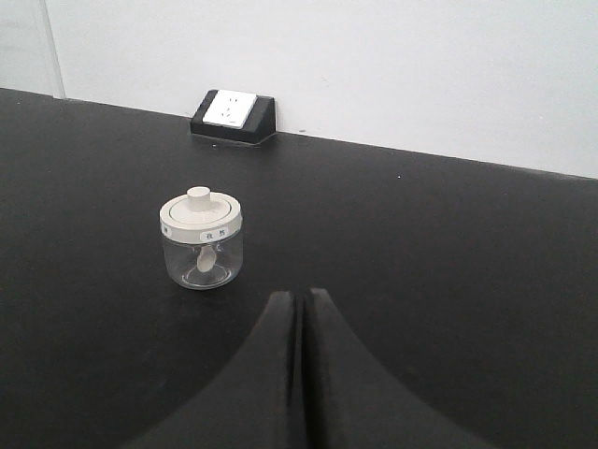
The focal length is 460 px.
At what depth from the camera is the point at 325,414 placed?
8.1 centimetres

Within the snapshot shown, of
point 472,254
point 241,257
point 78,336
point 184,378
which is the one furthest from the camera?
point 472,254

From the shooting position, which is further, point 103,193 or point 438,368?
point 103,193

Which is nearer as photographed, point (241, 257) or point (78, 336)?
point (78, 336)

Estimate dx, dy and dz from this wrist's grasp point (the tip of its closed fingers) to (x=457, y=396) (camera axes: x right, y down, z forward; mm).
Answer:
(126, 117, 243)

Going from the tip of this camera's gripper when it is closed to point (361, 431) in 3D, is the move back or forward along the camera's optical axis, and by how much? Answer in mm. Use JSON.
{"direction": "back", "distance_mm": 58}

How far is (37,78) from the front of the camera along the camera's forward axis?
3.689ft

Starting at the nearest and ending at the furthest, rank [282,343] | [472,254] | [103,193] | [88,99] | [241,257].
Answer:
[282,343] → [241,257] → [472,254] → [103,193] → [88,99]

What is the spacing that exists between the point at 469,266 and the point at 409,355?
16.8 cm

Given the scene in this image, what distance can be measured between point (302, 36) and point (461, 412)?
675mm

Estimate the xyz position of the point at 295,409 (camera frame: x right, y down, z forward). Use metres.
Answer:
(-0.001, 0.151, 0.348)

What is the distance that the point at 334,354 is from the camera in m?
0.085

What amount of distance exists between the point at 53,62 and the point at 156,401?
0.990 metres

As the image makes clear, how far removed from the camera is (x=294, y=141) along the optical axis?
0.873 meters

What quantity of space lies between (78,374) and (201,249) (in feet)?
0.467

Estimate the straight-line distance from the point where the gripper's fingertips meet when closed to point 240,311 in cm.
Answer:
33.8

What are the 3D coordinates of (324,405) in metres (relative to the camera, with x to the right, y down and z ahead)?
(0.005, 0.035, 0.083)

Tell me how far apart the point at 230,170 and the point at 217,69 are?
11.18 inches

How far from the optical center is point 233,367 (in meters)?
0.081

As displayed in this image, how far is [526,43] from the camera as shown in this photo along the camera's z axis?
69.8 centimetres

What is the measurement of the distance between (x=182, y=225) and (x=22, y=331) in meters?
0.169

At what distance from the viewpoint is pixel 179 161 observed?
0.779 metres

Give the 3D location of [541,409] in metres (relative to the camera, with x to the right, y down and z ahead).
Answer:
(0.187, 0.153, 0.353)

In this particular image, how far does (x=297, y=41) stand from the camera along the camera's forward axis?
2.739ft

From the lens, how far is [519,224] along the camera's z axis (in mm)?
606

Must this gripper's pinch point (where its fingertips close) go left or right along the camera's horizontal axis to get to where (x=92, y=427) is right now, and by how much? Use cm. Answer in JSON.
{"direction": "left", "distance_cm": 14.7}
